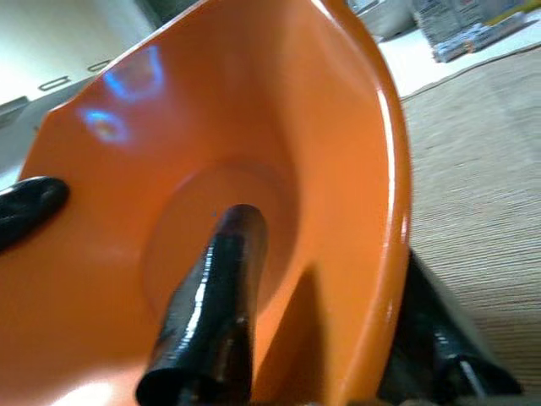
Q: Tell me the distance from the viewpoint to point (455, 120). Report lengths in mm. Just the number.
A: 232
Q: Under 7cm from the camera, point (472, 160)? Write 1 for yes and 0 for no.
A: 0
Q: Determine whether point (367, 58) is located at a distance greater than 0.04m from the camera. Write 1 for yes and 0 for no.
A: 1
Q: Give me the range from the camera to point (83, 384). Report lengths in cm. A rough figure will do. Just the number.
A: 14
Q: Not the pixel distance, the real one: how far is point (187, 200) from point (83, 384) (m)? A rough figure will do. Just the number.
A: 0.10
